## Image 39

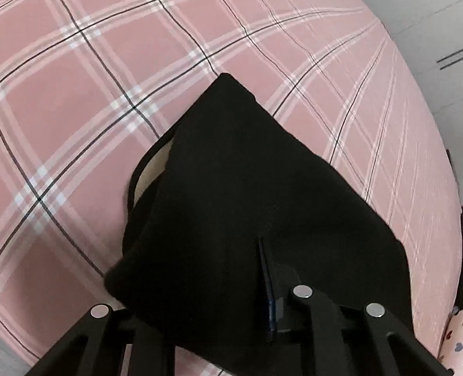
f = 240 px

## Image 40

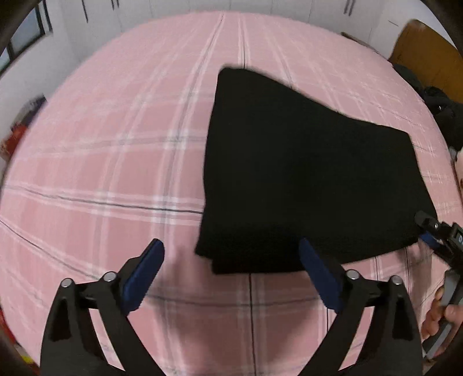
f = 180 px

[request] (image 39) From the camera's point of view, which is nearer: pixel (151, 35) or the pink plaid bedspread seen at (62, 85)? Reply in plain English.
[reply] Closer: the pink plaid bedspread seen at (62, 85)
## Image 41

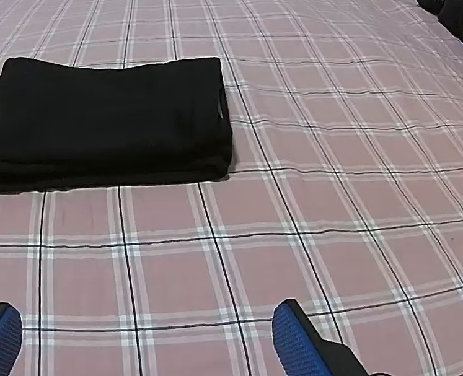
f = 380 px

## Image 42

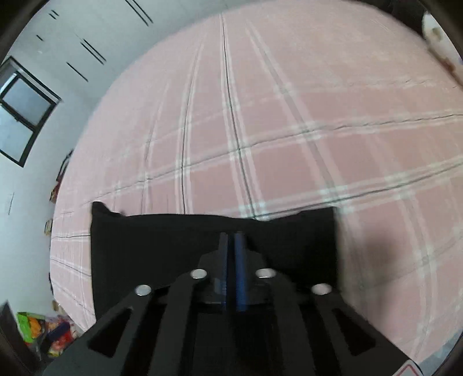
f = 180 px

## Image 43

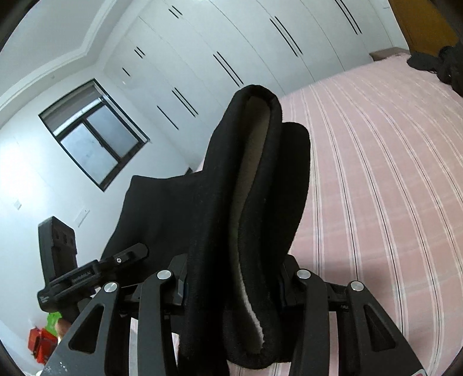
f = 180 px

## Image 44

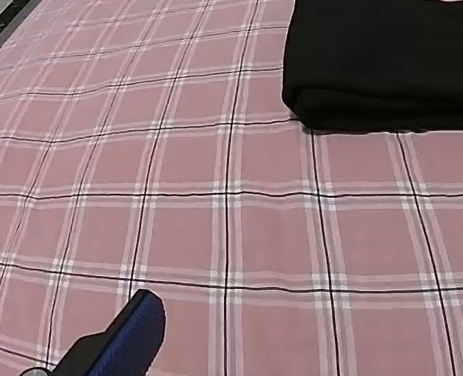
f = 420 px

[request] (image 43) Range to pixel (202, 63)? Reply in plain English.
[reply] About 1.736 m from the camera.
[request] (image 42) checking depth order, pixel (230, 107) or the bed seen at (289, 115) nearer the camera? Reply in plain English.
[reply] The bed seen at (289, 115) sits closer.
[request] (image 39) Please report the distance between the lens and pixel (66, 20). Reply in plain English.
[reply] I'd say 0.121 m.
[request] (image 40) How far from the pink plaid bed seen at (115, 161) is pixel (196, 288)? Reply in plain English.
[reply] That's roughly 0.173 m.
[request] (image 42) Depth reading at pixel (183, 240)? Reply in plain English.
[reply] Roughly 0.177 m from the viewpoint.
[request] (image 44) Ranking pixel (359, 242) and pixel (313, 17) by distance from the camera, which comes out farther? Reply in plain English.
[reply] Pixel (313, 17) is farther.
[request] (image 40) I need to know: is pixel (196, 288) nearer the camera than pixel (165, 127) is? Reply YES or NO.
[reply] YES.
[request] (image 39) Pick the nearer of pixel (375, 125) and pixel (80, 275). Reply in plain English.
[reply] pixel (80, 275)
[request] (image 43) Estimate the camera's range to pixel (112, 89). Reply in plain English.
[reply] Its depth is about 2.056 m.
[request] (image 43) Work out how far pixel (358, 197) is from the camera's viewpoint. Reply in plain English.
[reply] I'd say 0.380 m.
